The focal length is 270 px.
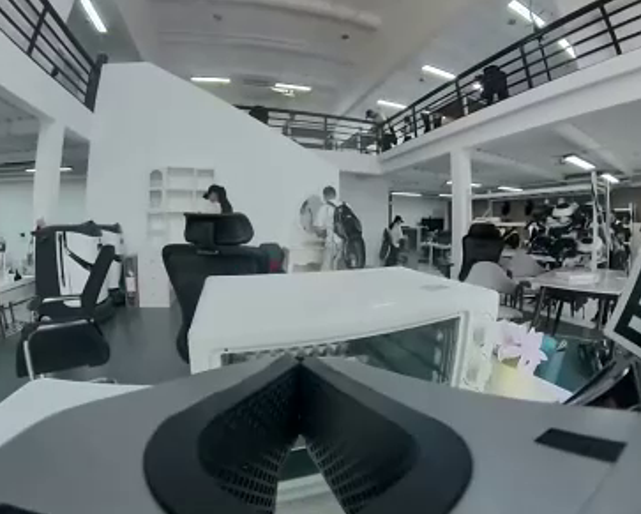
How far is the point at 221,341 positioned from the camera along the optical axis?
0.25m

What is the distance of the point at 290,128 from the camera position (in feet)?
20.02

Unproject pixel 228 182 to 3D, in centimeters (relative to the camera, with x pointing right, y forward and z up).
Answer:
(-140.3, 380.1, 112.3)

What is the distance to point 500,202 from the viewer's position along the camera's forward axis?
4278mm

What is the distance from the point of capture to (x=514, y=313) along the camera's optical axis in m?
1.94

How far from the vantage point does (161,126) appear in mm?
3323

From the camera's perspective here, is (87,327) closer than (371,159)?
Yes

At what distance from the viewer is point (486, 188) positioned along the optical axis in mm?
6793

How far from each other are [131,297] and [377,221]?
22.296 feet

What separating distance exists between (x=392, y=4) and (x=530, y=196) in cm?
541.9

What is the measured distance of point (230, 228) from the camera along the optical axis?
1.16 m

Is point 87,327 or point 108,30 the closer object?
point 87,327

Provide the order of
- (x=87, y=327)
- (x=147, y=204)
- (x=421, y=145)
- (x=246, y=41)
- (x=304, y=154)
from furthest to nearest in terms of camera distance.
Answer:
(x=246, y=41) → (x=421, y=145) → (x=304, y=154) → (x=147, y=204) → (x=87, y=327)

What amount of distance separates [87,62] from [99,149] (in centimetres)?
156.7

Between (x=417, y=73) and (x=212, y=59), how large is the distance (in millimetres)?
6148

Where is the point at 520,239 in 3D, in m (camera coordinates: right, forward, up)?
(3.875, 4.567, 0.250)

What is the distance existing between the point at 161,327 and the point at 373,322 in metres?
3.20

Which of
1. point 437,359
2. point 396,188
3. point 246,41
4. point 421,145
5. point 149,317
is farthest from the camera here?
point 396,188

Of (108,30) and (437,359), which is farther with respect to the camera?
(108,30)

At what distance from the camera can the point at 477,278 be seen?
2.32m

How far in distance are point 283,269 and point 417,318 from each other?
392.1 centimetres

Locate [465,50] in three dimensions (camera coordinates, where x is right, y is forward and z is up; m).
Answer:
(3.950, 5.336, 5.273)

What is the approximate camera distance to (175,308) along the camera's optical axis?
343.2 cm
